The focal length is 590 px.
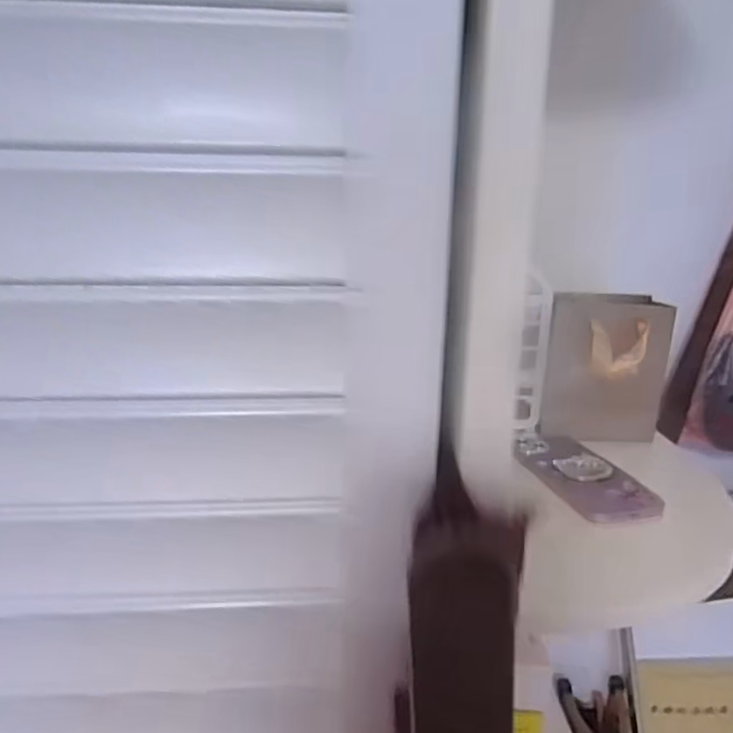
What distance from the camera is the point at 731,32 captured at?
1881 mm

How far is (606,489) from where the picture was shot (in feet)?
1.791

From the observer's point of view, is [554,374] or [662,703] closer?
[554,374]

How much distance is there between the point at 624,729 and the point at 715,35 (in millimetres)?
2026

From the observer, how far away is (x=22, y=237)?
1.446ft

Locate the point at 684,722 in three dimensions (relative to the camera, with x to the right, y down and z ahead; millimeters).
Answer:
(607, 680, 1127)

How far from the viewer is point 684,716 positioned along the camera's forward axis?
3.708 ft

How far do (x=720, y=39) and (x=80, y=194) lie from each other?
2.163 m

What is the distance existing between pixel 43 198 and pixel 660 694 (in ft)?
4.274

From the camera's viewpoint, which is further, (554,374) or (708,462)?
(708,462)

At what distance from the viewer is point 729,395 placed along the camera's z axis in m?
0.844

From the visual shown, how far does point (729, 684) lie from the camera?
1.128m

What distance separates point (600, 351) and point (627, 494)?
157mm

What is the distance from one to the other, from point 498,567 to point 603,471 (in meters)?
0.359

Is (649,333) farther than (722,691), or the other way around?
(722,691)

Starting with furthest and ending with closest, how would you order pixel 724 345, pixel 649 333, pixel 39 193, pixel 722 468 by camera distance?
pixel 722 468 → pixel 724 345 → pixel 649 333 → pixel 39 193

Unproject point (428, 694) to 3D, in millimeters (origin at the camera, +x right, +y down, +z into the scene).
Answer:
(28, 149, 268)

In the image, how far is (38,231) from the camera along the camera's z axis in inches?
17.79

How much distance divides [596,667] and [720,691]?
26.2 cm

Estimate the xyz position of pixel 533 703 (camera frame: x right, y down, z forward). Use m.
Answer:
(0.267, 0.540, 0.946)

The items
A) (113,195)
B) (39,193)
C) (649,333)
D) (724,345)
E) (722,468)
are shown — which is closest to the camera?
(39,193)

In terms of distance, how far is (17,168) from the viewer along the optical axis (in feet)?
1.389

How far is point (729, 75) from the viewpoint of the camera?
1.820m
